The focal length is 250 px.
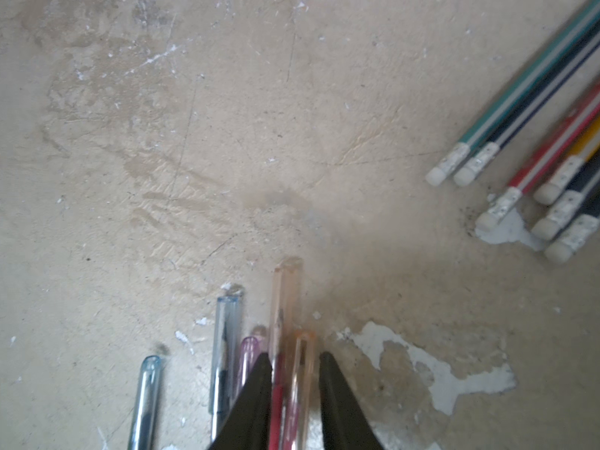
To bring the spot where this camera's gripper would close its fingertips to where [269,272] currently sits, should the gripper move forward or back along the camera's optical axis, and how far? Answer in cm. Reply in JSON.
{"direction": "forward", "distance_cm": 2.7}

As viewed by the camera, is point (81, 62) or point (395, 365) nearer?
point (395, 365)

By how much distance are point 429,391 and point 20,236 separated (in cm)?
23.1

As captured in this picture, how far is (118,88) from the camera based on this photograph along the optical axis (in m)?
0.147

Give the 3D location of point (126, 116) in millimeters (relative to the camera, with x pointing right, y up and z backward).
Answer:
(-102, 59, -144)

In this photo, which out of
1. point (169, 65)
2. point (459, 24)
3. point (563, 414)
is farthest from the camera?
point (169, 65)

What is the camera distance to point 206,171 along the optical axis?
13.3 centimetres

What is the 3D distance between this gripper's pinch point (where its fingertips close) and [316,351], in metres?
0.022

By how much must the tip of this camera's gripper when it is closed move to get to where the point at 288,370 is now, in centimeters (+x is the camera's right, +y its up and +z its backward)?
(-0.3, -1.0, -1.6)

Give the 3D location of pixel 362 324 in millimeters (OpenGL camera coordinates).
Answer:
(28, -42, -114)

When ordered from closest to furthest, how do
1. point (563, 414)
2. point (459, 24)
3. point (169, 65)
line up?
point (563, 414) → point (459, 24) → point (169, 65)

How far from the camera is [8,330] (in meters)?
0.139

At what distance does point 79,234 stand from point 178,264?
6.4 centimetres

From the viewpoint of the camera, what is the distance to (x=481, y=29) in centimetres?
12.2

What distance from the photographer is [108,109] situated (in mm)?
147

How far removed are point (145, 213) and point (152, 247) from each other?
0.018 metres

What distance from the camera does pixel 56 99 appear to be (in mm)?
153

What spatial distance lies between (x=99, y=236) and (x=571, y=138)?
0.756ft

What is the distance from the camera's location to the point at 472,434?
0.104m

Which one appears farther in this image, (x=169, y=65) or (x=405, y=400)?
(x=169, y=65)

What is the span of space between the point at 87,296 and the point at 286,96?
14.7 cm

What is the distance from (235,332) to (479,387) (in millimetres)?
105

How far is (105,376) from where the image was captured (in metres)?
0.128

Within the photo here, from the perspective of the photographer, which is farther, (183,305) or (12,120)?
(12,120)

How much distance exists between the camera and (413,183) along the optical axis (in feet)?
0.388

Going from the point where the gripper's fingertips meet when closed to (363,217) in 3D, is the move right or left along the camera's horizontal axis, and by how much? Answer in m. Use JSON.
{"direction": "right", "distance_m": 0.032}

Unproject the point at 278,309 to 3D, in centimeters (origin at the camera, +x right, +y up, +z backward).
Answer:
(-1.0, -3.6, -11.6)
